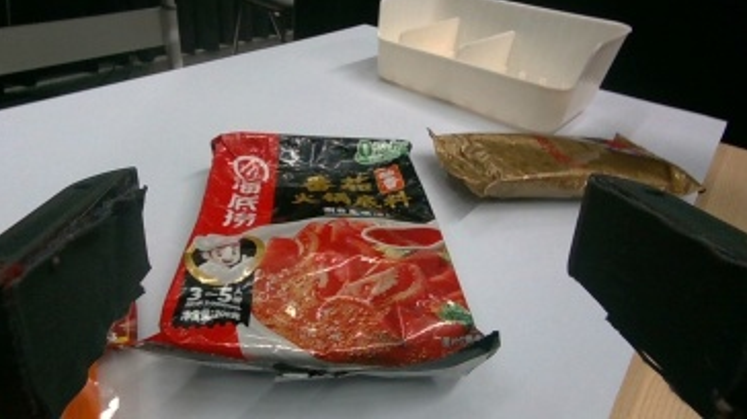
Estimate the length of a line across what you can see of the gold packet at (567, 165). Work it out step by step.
True size ~ 17.5 cm
Endpoints: (441, 164), (677, 166)
Size in pixels = sqrt((677 - 441)**2 + (166 - 164)**2) = 236 px
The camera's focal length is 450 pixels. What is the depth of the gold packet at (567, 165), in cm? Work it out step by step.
Distance from the camera = focal length * true size / size in pixels = 450 * 17.5 / 236 = 33.4 cm
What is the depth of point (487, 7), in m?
0.538
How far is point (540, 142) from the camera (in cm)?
35.5
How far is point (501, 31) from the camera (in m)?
0.531
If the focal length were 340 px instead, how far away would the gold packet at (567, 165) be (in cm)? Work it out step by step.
Distance from the camera = focal length * true size / size in pixels = 340 * 17.5 / 236 = 25.2 cm
